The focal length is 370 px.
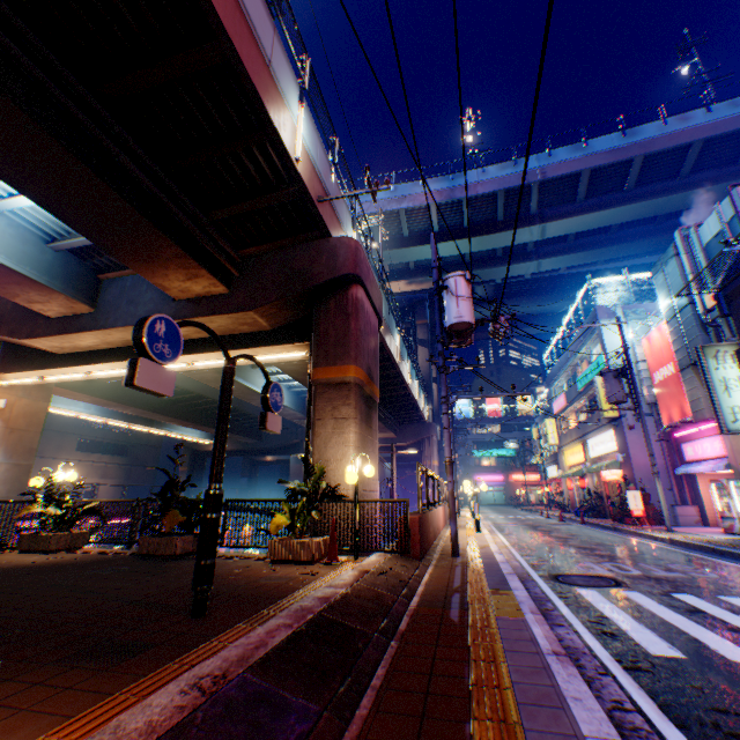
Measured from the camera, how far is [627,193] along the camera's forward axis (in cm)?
2952

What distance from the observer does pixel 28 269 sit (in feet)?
36.9

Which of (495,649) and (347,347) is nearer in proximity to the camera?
(495,649)

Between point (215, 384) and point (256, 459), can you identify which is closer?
point (215, 384)

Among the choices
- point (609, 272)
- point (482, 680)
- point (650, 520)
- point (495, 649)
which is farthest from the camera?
point (609, 272)

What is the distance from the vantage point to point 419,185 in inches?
1247

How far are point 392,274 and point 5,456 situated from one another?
1302 inches

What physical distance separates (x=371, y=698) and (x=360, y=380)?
27.7ft

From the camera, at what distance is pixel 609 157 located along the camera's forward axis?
89.5 ft

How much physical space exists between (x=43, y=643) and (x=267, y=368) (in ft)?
69.8

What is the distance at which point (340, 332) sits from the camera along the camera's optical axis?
11234mm

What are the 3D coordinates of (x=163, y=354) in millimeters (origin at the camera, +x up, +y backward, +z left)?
(169, -4008, 2236)

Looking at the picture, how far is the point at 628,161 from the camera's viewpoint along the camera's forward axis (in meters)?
27.3

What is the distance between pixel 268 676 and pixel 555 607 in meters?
5.03

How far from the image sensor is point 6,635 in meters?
3.69

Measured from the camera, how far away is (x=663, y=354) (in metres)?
19.2

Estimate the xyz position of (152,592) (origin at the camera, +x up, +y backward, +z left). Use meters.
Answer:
(-3.20, -5.32, 3.13)

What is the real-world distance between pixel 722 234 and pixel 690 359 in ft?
17.3

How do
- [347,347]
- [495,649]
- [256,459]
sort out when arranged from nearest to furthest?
[495,649] < [347,347] < [256,459]

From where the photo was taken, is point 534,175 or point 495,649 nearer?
point 495,649

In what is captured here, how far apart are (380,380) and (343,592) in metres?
21.5

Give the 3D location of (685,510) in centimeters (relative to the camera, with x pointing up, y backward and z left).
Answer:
(-709, -1867, -1590)

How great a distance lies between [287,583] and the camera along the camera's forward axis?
19.2 ft
